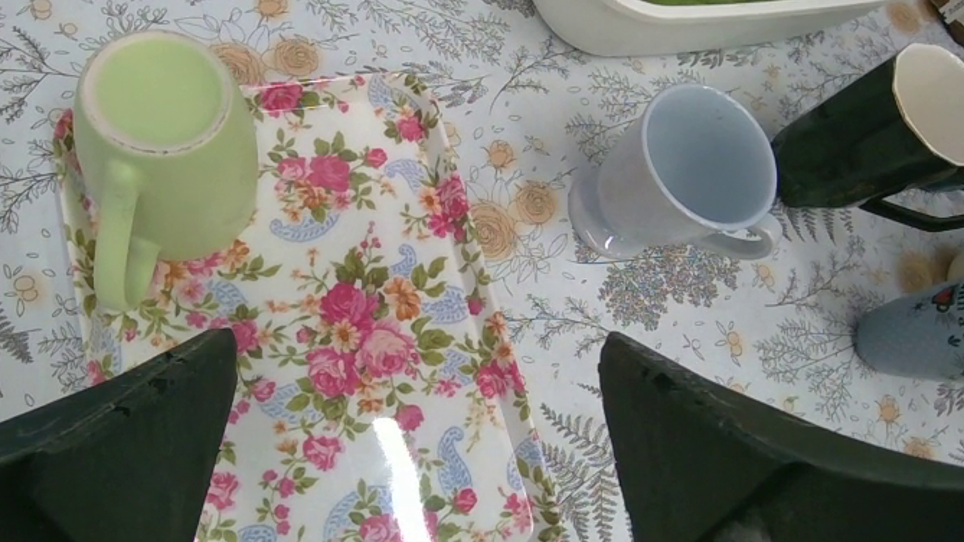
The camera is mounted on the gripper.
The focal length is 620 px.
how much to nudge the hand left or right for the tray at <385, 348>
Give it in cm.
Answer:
left 1.8 centimeters
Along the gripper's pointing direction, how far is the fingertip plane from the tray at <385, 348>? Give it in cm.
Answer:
about 10.5 centimeters
